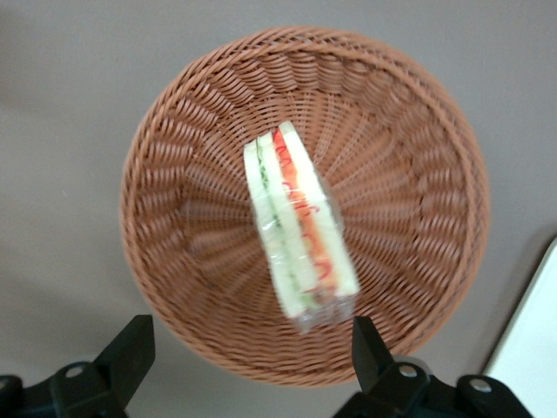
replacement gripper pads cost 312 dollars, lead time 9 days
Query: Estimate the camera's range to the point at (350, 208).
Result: 0.302 m
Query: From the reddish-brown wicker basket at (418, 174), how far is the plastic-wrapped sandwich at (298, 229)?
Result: 0.138 m
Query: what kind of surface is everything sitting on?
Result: A plain, smooth grey surface.
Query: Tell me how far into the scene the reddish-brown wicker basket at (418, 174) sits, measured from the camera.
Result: 0.293 m
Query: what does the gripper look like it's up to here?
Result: It looks like it's either picking a wrapped sandwich out of a wicker basket or has just put it in.
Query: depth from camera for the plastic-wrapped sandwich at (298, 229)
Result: 0.220 m
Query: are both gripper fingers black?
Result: Yes, both fingers are black.
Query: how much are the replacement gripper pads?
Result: They cost 312 dollars.
